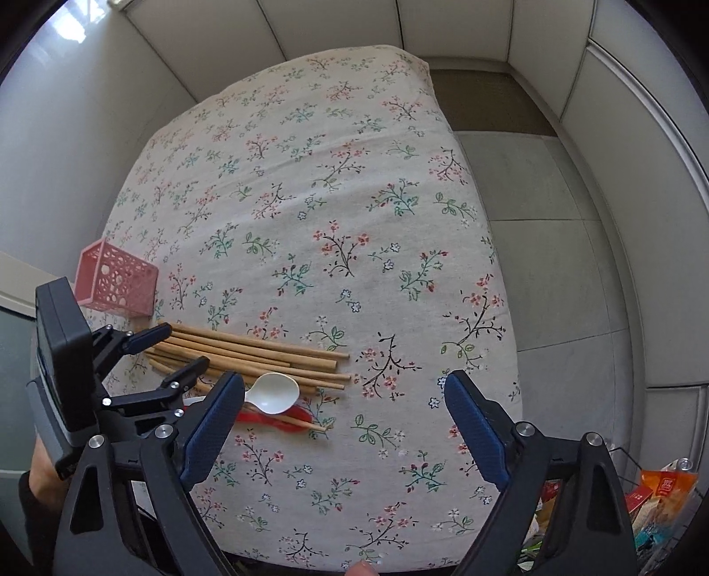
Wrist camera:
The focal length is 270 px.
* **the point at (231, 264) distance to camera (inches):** 11
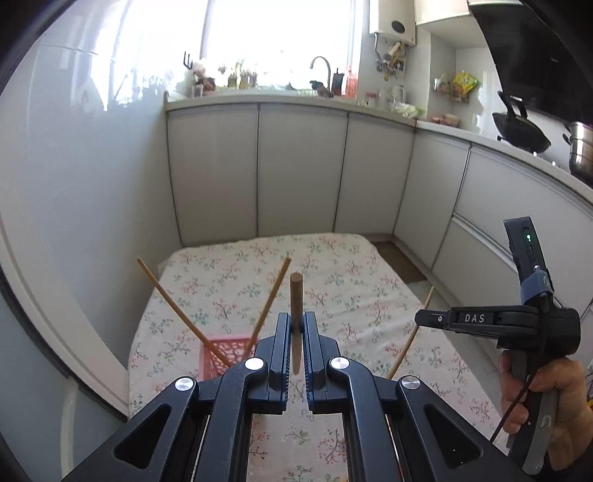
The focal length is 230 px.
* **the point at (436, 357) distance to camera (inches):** 14
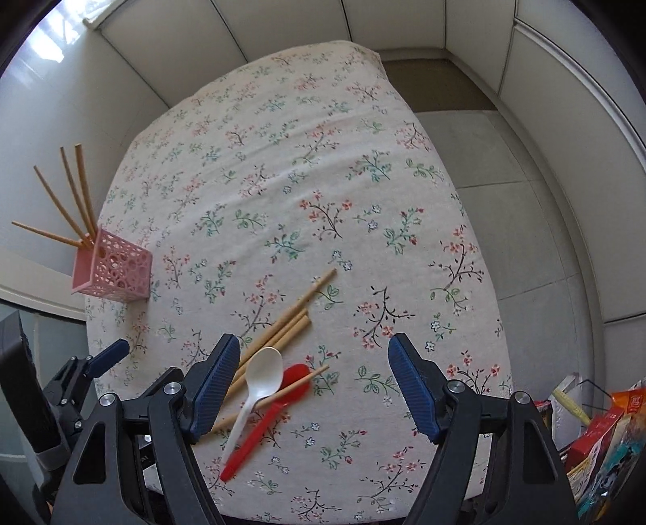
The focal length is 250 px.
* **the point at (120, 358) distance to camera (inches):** 7
